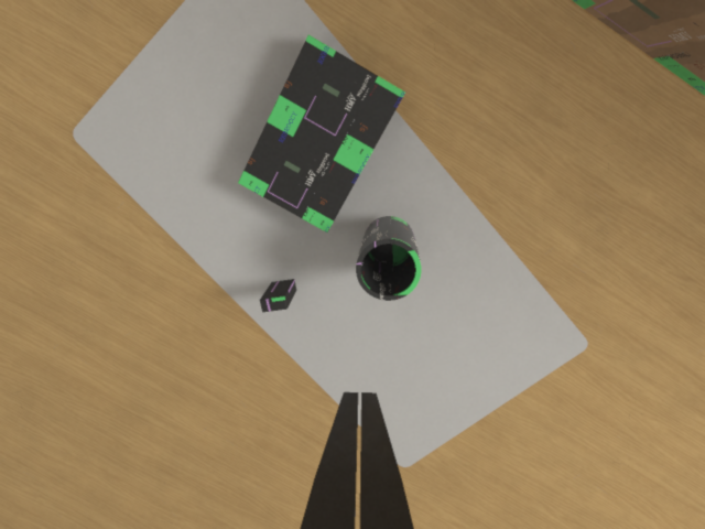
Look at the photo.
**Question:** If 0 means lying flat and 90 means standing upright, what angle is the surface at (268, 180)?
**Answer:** 0 deg

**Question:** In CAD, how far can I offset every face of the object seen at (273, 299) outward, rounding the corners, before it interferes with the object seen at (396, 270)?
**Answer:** 0.081 meters

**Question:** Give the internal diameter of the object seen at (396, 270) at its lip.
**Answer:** 0.047 meters

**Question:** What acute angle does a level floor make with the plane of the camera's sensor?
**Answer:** 19 deg

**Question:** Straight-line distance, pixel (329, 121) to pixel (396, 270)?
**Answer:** 0.155 meters

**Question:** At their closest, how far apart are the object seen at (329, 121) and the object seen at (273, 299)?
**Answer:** 0.073 meters

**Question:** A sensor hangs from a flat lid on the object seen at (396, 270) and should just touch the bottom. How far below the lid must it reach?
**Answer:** 0.089 meters

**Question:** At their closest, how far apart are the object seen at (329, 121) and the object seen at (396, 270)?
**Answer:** 0.033 meters

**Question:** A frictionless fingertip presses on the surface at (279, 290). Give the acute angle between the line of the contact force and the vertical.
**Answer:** 90 deg

